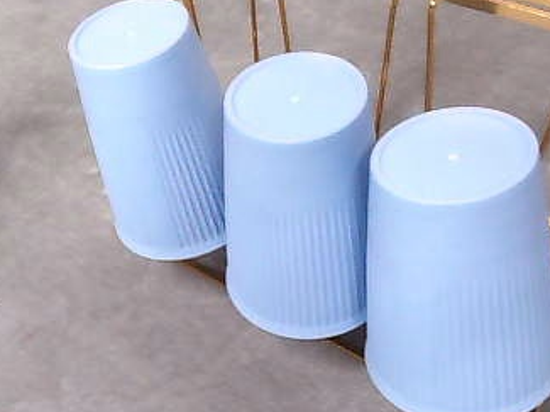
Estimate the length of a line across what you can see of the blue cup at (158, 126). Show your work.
Real size ~ 12.2 cm
Opposite edges: (127, 0), (191, 256)
Size in the image = sqrt((191 - 127)**2 + (256 - 0)**2) = 264 px
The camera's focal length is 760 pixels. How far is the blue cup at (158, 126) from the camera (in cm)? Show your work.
Distance = focal length * real size / size in the image = 760 * 12.2 / 264 = 35.1 cm
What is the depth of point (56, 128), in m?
0.545
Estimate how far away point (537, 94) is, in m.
0.477
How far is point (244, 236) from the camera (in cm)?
32.1
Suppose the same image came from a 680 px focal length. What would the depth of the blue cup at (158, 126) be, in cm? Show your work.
Distance = focal length * real size / size in the image = 680 * 12.2 / 264 = 31.4 cm
